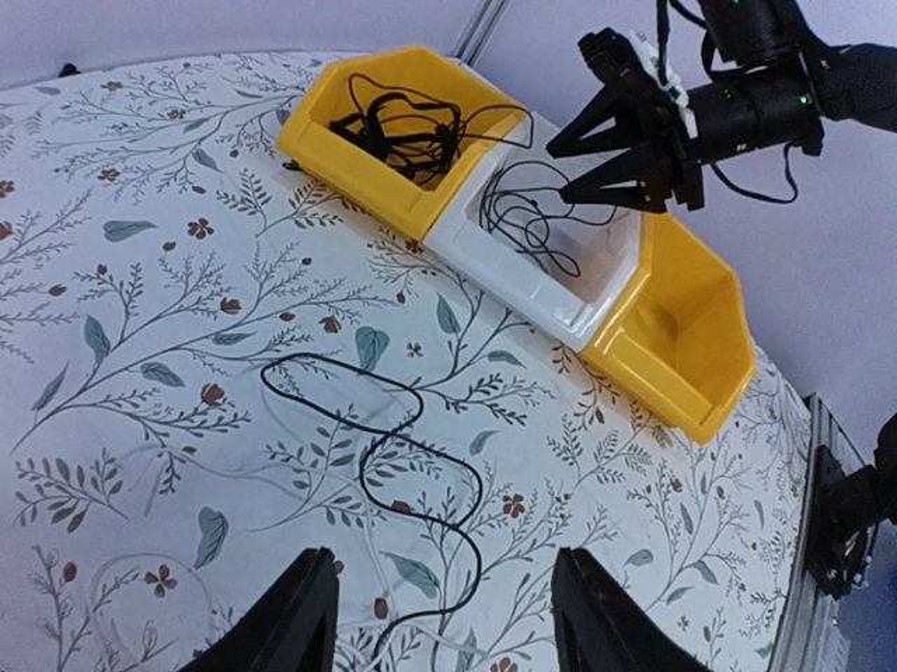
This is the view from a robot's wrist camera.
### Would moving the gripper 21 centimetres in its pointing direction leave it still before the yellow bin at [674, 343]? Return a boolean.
True

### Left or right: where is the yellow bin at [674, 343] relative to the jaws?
Right

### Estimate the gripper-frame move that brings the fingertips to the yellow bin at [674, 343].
21.0 centimetres to the right / 9.9 centimetres down / 29.8 centimetres forward

